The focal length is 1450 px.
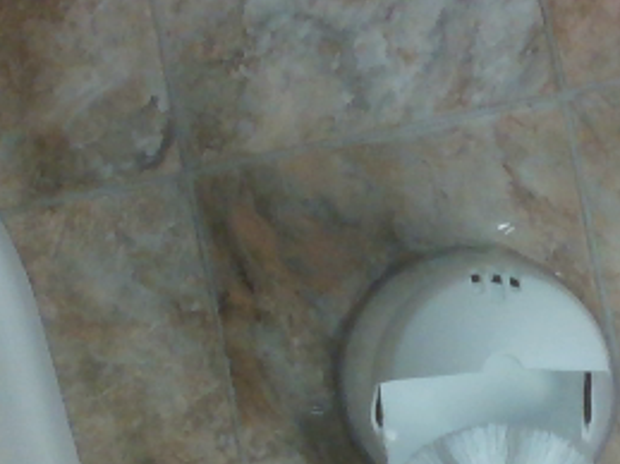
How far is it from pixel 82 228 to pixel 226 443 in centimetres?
13.4

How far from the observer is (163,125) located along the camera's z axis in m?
0.76

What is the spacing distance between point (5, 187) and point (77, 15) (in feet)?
0.32

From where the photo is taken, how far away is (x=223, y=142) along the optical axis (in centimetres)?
75.5

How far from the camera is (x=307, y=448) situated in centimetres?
73.3

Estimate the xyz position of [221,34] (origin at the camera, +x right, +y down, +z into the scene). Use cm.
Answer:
(-4.6, -10.2, 76.1)

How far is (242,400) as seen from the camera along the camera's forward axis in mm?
738

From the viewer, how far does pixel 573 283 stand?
736mm

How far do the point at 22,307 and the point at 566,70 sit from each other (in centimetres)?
30.2

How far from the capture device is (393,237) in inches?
29.32

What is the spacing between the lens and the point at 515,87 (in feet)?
2.47

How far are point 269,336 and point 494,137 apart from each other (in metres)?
0.15

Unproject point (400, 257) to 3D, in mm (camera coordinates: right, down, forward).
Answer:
(47, 13, 743)

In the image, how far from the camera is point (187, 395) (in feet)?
2.42

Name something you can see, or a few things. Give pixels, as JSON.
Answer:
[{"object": "holder", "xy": [479, 350]}]
